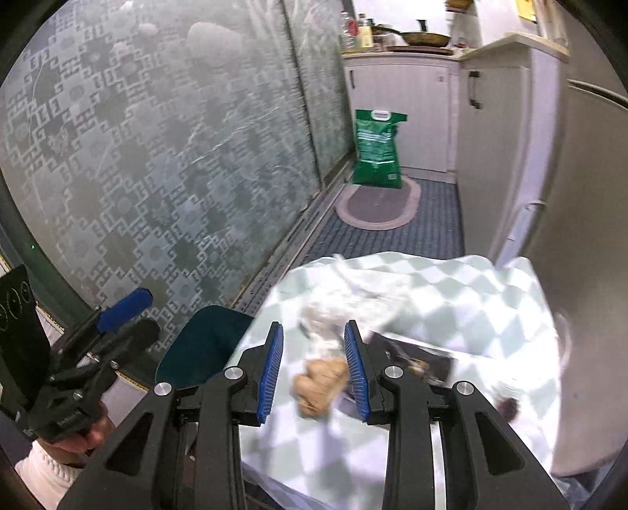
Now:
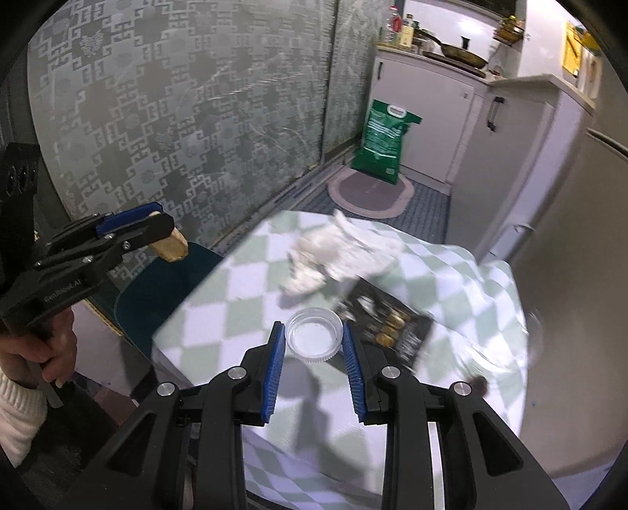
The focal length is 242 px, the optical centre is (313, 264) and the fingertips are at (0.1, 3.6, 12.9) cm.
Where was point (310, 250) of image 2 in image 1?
[319, 318]
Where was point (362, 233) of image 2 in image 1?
[369, 276]
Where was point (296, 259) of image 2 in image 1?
[308, 329]
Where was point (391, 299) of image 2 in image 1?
[408, 348]
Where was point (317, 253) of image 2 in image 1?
[326, 320]
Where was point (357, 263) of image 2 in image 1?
[369, 315]
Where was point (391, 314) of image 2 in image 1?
[410, 366]
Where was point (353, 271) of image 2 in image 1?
[366, 326]
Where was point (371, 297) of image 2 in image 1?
[387, 352]
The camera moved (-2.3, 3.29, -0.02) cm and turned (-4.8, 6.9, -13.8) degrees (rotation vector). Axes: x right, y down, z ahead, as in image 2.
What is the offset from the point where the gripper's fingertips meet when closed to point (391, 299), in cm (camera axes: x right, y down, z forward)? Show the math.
Match in image 1: (408, 348)
Lens distortion: too large to triangulate
Depth by eye ≈ 16.4 cm
Right of the camera ≈ 5.5 cm
Down from the camera ≈ 2.5 cm
From the fingertips = (right, down, depth) - fingertips = (5.5, 2.5, 16.4) - (0.1, 3.6, 12.9) = (5.4, -1.1, 3.5) cm
Between the fingers? no
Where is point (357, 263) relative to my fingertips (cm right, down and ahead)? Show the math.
Match in image 1: (369, 315)
Lens distortion: small
With the camera's turn undone = (369, 315) rotated by (4.8, -6.9, 13.8) degrees = (328, 302)
Shift in y = 302 - 263 = 39 px
Pixels from centre = 302 - 264 = 38 px
Depth = (focal length × move down - pixels from centre × move ahead) / shift = (242 × 3.29 - 38 × (-0.02)) / 39 = (796.18 - (-0.76)) / 39 = 796.94 / 39 = 20.4 cm
Right of the camera = (x - centre x) × depth / focal length = (357 - 313) × 20.4 / 242 = 3.7 cm
Down from the camera = (y - centre y) × depth / focal length = (263 - 264) × 20.4 / 242 = -0.1 cm
From the fingertips = (right, down, depth) - fingertips = (3.7, -0.1, 20.4) - (0.1, 3.6, 12.9) = (3.6, -3.7, 7.5) cm
Between the fingers? no
